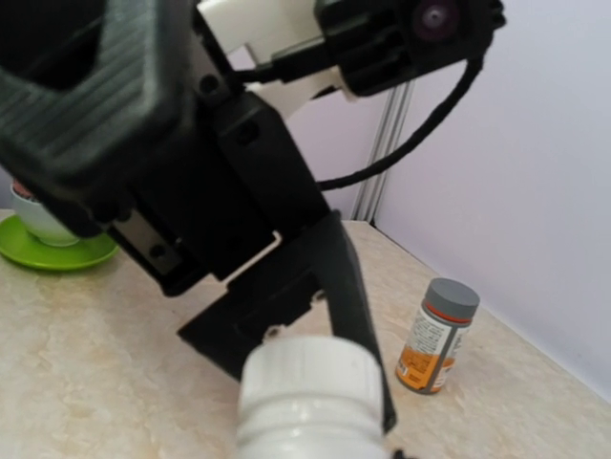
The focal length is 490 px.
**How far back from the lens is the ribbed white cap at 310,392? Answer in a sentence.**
The ribbed white cap at 310,392 lies at roughly 85 mm from the camera.

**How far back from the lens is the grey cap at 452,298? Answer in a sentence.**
The grey cap at 452,298 lies at roughly 435 mm from the camera.

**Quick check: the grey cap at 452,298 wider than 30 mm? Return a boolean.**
True

